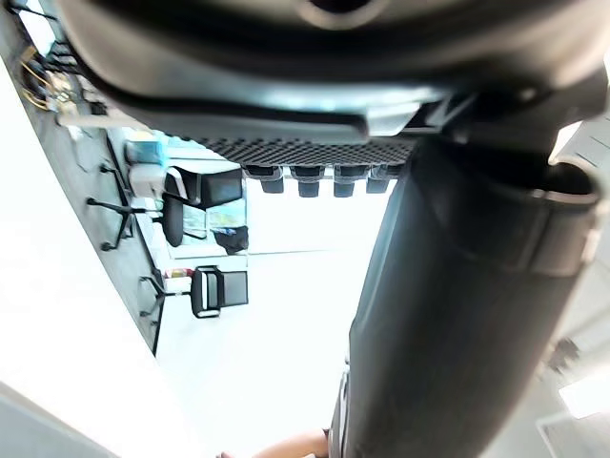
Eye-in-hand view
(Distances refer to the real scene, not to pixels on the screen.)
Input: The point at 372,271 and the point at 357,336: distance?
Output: 0.02 m.
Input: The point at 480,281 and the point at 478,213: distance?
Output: 0.01 m.
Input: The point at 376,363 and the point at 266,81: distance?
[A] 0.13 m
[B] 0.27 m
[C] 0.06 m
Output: [C] 0.06 m
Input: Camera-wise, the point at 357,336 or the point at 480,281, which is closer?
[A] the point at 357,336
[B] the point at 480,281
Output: [B] the point at 480,281
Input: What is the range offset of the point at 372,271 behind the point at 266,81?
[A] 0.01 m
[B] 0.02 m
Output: [B] 0.02 m
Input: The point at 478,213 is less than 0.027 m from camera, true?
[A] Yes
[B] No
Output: [B] No
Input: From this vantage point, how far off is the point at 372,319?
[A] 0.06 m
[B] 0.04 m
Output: [A] 0.06 m
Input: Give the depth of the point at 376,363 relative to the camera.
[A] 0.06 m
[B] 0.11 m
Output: [A] 0.06 m
